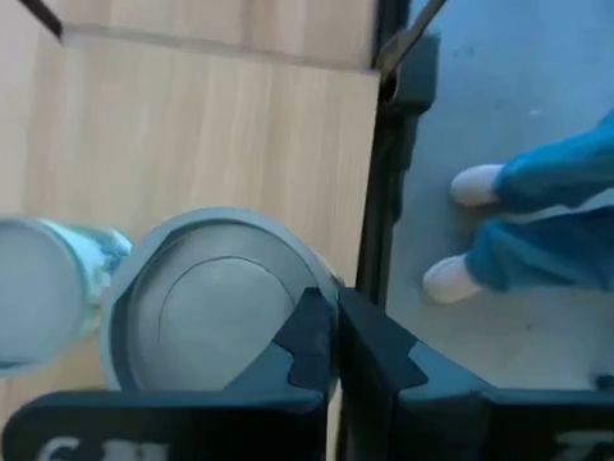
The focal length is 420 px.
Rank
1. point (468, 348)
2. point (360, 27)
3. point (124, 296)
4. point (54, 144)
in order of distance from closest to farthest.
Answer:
point (124, 296)
point (54, 144)
point (360, 27)
point (468, 348)

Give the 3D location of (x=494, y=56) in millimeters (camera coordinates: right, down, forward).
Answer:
(517, -479, 1167)

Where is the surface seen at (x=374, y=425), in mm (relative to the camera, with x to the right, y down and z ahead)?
(11, 32, 67)

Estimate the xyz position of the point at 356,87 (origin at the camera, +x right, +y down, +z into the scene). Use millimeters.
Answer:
(30, -89, 261)

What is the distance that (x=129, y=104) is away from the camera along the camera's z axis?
247 mm

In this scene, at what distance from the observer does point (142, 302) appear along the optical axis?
11.7 cm

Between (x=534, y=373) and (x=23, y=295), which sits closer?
(x=23, y=295)

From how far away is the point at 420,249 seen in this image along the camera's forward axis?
3.754ft

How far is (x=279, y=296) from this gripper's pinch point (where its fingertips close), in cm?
1.4

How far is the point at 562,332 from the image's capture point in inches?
45.62

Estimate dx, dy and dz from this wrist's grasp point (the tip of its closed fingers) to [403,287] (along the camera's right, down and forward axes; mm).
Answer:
(256, 135, 1028)

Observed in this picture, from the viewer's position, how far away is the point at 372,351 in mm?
70

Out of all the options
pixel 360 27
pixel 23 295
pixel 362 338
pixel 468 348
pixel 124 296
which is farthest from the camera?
pixel 468 348

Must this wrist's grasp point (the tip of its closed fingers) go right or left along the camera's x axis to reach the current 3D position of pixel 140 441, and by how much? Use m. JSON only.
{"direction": "left", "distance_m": 0.019}

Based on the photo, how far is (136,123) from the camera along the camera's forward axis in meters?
0.248

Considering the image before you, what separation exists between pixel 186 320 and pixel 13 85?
10.72 inches

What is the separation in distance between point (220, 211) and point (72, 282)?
9.3 cm

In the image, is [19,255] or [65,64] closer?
[19,255]

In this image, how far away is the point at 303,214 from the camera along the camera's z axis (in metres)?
0.256

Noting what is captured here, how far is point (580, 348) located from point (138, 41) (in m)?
1.323

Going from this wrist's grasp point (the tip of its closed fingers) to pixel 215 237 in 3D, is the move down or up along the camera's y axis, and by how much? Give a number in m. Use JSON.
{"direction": "up", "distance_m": 0.018}

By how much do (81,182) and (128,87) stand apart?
0.212 ft

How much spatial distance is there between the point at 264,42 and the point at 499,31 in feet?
3.653

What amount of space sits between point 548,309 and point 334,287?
1.256m

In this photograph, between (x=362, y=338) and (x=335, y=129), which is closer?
(x=362, y=338)

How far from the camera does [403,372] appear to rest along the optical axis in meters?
0.064

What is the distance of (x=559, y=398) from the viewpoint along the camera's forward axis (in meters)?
0.036
